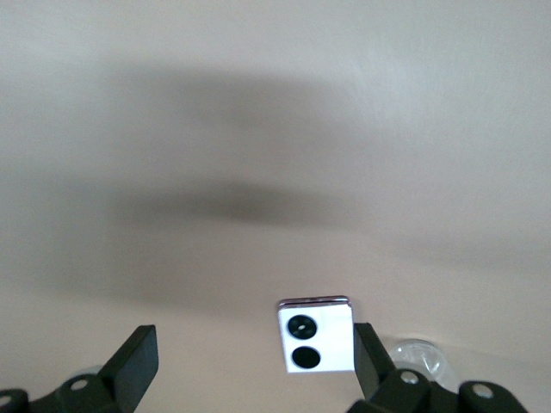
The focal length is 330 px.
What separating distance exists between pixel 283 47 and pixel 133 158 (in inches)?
6.82

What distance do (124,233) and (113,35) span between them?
187 mm

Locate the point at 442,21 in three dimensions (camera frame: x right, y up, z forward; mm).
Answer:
(132, 149, 263)

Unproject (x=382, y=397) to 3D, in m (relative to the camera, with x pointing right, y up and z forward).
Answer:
(0.030, -0.054, 0.093)

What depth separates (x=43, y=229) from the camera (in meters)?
0.353

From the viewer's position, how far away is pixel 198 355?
15.27 inches

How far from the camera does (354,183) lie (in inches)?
12.19

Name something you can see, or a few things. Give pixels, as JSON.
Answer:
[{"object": "clear cup", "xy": [416, 355]}]

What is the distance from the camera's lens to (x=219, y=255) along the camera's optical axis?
0.345m

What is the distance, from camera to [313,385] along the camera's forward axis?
15.29 inches

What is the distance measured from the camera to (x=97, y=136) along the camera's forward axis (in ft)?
1.037

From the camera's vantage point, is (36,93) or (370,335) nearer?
(370,335)

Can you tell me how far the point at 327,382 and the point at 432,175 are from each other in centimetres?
26.1

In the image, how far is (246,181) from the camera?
0.318 metres

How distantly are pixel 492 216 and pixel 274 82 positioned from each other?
0.236m

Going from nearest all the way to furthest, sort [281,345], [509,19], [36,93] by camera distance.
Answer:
[509,19], [36,93], [281,345]

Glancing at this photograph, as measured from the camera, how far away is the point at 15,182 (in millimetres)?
338

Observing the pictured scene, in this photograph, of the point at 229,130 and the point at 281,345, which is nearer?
the point at 229,130
